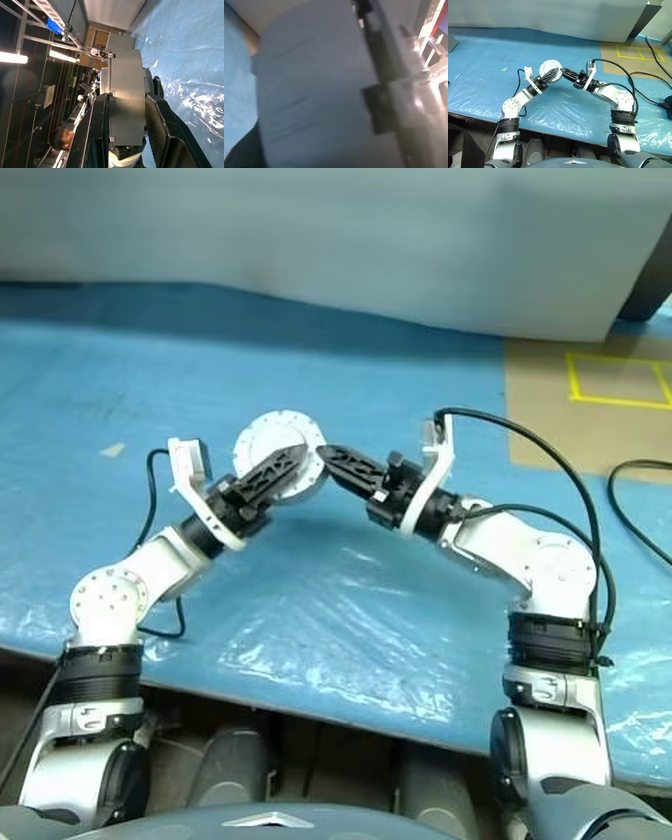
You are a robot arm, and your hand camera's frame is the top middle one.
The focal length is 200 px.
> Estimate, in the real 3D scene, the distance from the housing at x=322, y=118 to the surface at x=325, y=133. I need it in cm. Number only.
0.5
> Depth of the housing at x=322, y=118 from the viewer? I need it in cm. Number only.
6.3
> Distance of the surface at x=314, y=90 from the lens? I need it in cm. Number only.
6.5
